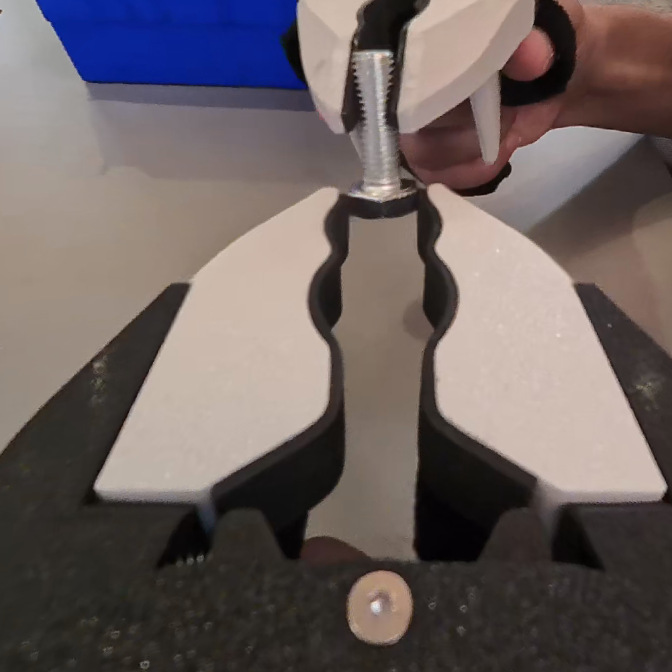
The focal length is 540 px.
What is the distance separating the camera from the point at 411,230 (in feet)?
0.960

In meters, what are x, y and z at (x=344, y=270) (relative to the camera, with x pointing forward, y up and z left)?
(0.280, 0.036, -0.006)

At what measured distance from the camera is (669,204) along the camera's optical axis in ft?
0.951

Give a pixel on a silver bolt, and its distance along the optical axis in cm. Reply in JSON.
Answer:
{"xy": [374, 118], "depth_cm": 11.5}

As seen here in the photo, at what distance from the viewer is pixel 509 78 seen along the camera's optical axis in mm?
172

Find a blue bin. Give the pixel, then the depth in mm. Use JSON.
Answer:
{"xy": [176, 6], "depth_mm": 346}

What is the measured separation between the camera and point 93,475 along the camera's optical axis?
72 mm

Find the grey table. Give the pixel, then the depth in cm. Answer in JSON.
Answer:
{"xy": [23, 215], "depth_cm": 32.6}

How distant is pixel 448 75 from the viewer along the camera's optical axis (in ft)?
0.362

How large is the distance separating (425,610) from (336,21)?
5.00 inches

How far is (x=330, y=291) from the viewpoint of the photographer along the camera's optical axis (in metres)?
0.102

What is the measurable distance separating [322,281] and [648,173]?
0.302 metres

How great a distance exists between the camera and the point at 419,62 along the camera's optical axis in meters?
0.109

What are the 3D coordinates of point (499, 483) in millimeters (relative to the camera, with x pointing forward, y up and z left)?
(69, -17, -20)

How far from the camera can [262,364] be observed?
0.082 metres

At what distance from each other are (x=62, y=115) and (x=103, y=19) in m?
0.075

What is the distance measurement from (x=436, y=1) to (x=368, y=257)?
0.562 ft
